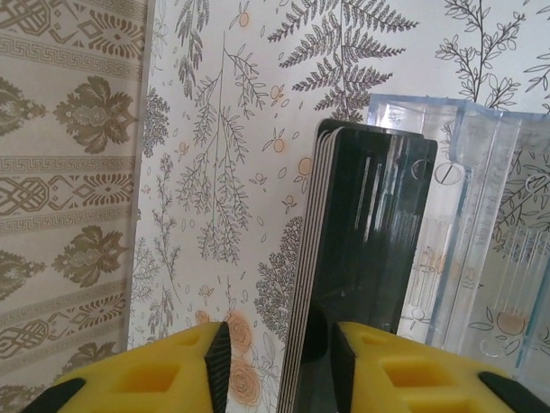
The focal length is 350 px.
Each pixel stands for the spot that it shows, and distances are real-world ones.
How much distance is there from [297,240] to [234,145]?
0.271 feet

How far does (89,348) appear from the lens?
1.275 ft

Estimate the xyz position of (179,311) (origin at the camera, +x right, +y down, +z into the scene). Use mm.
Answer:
(-86, 95, 315)

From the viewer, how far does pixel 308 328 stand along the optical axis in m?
0.086

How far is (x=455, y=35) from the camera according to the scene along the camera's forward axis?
16.4cm

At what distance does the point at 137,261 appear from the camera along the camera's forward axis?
1.134 feet

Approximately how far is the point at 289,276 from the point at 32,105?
24.2cm

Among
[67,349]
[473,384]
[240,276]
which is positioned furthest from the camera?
[67,349]

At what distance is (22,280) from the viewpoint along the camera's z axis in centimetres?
31.0

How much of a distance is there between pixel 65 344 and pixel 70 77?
26.8 centimetres

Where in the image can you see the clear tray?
[487,219]

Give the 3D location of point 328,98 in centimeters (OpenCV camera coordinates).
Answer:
(3.1, -6.3, 20.6)

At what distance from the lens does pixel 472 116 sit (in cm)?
16.4

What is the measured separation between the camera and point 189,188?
28.8cm

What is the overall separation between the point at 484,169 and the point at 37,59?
1.034 ft

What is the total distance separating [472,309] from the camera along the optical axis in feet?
0.565

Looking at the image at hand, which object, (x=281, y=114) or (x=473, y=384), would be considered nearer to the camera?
(x=473, y=384)

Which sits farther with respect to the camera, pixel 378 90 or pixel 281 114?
pixel 281 114
